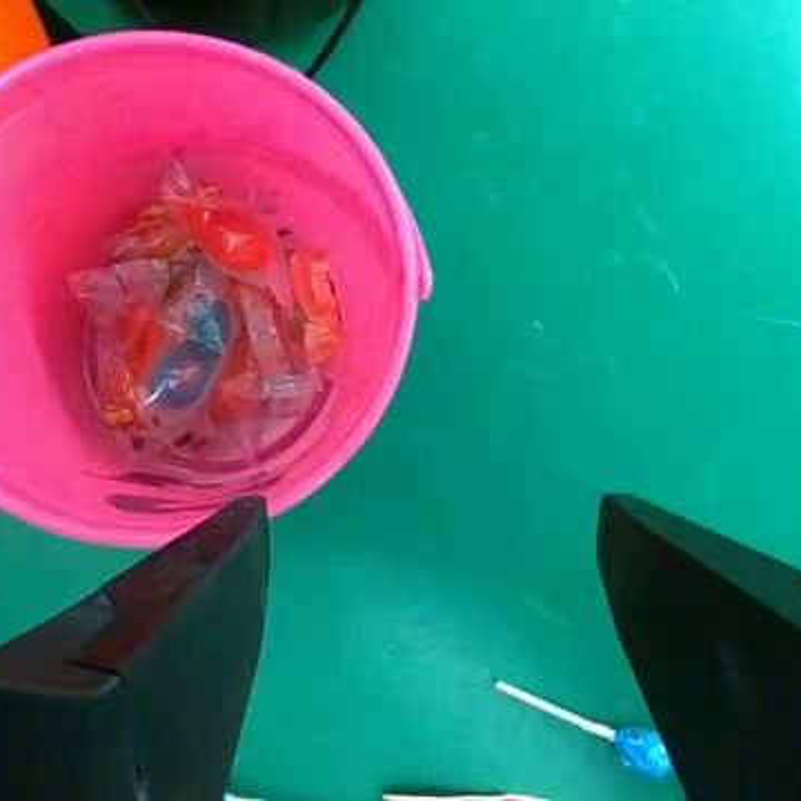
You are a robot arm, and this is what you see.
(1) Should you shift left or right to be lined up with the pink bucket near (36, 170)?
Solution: left
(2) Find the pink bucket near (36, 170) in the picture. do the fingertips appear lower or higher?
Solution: In the picture, the fingertips appear lower than the pink bucket near (36, 170).
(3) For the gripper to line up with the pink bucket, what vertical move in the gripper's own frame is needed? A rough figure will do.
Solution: About 0.05 metres up.
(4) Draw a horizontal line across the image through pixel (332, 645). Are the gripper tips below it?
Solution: No.
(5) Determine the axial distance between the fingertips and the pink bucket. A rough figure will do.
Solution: Around 0.15 metres forward.
